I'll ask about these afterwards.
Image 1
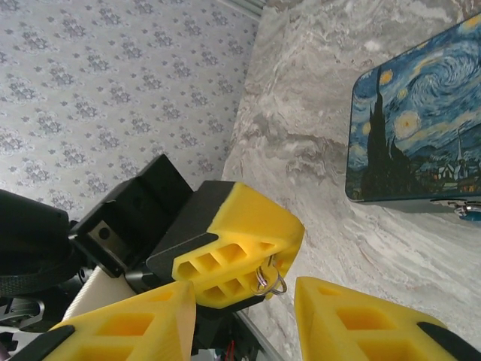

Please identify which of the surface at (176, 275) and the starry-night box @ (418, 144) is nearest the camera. the surface at (176, 275)
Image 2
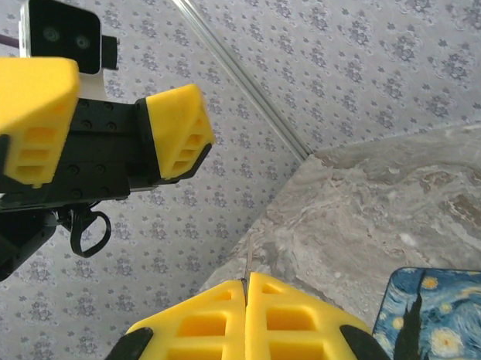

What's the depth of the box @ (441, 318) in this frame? 9.7 in
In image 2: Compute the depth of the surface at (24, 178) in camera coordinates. 5.6 in
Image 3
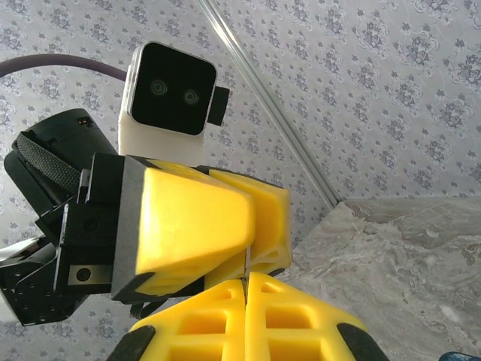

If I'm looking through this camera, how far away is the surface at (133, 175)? 4.2 in
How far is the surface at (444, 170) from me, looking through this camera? 23.4 in
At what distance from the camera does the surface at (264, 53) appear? 31.3 in
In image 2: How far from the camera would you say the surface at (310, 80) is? 28.9 in
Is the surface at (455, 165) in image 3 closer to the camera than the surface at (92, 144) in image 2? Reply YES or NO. NO
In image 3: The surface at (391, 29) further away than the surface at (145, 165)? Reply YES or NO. YES
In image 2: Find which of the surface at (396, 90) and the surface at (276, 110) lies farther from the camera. the surface at (276, 110)
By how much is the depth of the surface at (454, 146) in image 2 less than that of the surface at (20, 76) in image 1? 5.7 in
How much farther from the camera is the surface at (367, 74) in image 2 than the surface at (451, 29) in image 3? 6.5 in
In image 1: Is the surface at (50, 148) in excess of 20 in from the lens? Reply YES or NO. YES
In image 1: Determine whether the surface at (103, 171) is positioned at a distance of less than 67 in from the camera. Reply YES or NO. YES
